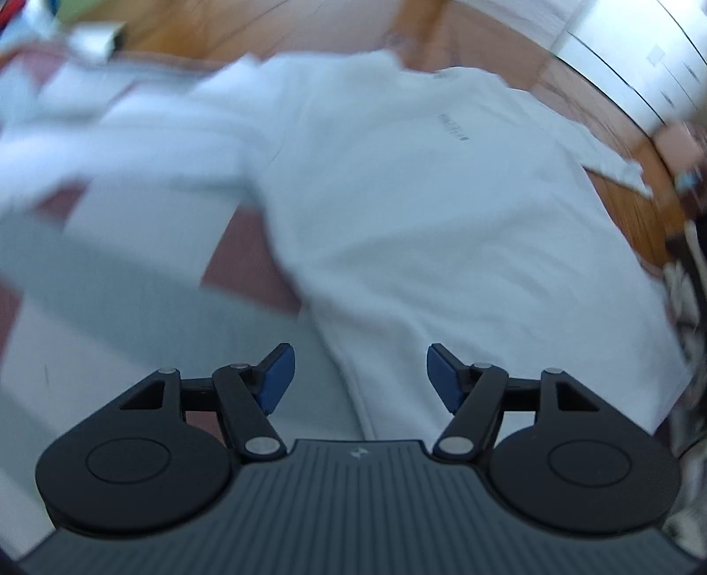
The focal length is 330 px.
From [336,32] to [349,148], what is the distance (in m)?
0.330

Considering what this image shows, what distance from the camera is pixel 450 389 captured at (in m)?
0.109

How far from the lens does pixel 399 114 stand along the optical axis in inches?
13.22

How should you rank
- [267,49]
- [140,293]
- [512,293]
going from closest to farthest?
[140,293] → [512,293] → [267,49]

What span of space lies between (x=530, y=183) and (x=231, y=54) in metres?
0.425

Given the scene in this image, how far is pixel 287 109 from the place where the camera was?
0.960 ft

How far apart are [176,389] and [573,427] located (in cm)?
10.5

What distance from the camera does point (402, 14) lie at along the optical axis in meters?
0.571

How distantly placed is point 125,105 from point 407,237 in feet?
1.078

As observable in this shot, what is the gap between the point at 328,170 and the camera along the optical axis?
0.887ft

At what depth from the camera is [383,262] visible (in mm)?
246

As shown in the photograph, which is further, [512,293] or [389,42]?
[389,42]

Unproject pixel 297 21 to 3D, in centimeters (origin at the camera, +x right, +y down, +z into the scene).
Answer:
(-10.8, -44.6, 42.7)

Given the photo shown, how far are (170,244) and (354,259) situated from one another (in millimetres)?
137

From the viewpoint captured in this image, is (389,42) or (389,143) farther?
(389,42)

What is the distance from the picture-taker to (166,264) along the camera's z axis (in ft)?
0.666

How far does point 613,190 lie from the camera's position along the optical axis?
19.08 inches

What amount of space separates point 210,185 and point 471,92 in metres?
0.415

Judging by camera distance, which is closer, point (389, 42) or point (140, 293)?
point (140, 293)

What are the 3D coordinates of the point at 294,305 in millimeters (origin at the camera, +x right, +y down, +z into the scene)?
(-44, 15, 218)

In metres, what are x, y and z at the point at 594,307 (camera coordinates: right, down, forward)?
(0.253, 0.027, 0.290)

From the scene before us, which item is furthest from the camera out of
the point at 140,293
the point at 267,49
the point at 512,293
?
the point at 267,49

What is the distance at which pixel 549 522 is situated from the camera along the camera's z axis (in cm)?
3.7
